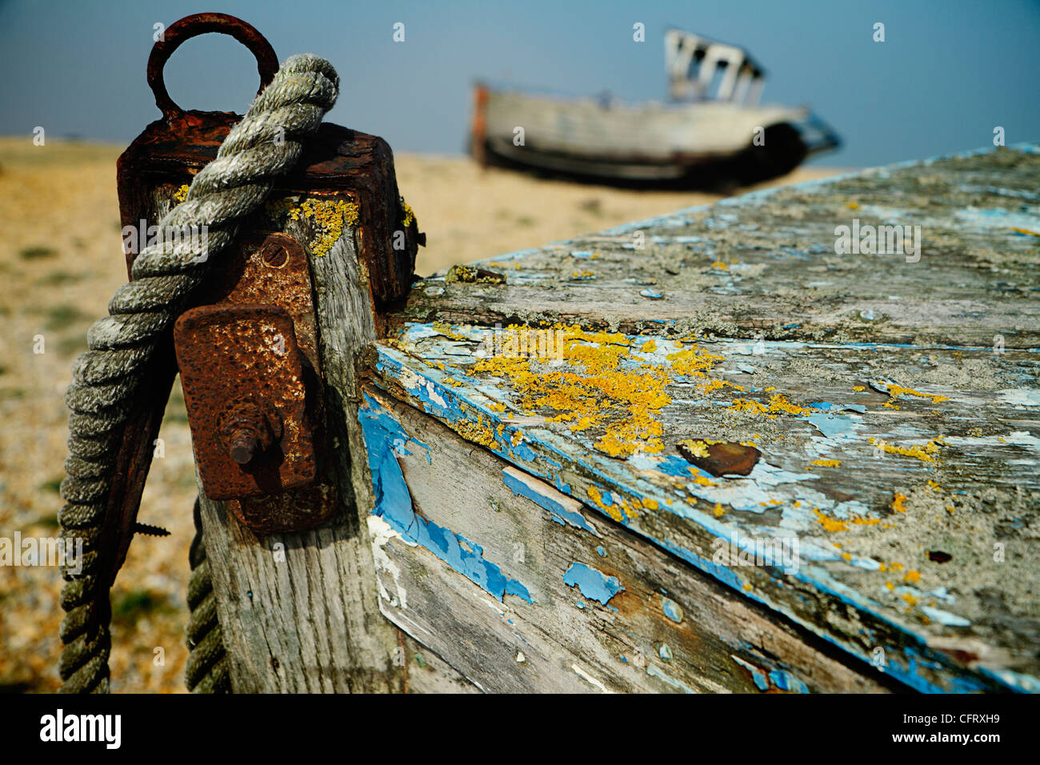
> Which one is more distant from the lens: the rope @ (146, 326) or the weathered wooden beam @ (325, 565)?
The weathered wooden beam sits farther back.
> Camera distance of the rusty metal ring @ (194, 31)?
Roughly 44.6 centimeters from the viewpoint.
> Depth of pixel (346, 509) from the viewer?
The camera is 50.6 centimeters from pixel (346, 509).
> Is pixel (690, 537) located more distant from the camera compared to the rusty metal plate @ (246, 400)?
no
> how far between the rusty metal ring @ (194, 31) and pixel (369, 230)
Around 15.8 centimeters, point to point.
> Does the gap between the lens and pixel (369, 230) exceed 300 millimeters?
yes
